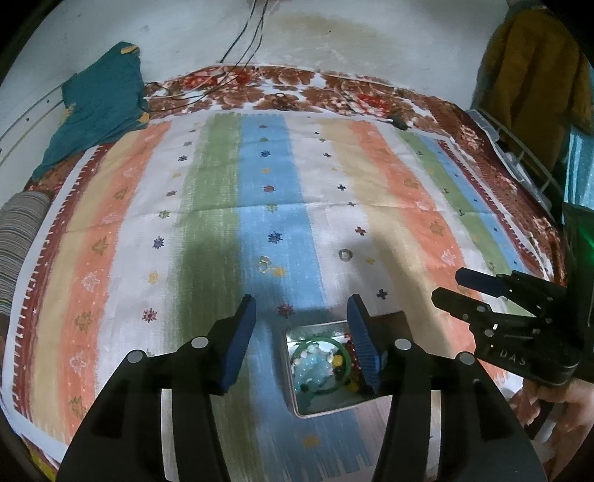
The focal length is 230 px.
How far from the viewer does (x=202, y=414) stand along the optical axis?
4.7cm

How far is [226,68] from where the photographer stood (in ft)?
2.23

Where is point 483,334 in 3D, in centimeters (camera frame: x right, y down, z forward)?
(11.7, 5.8, 10.3)

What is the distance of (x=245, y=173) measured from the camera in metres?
0.43

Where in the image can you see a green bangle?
(320,339)

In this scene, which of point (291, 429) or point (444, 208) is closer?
point (291, 429)

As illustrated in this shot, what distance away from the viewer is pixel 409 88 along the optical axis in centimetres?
83.6

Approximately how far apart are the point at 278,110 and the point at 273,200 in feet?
1.35

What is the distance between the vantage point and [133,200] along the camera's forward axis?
0.35 metres

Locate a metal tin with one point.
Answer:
[326, 408]

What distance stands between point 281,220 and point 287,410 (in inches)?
10.93

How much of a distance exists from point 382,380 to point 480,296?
0.42 meters

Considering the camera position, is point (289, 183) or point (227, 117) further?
point (227, 117)

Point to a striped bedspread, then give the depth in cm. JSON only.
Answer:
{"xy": [208, 207], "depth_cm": 36.3}

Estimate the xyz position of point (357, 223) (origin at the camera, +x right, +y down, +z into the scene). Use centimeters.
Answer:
(9.7, -3.7, 38.6)

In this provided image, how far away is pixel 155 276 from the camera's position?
0.28 metres

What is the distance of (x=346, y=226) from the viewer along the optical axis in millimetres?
379

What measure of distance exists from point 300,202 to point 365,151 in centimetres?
28.0

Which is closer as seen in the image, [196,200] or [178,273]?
[178,273]

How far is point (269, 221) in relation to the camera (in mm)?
366
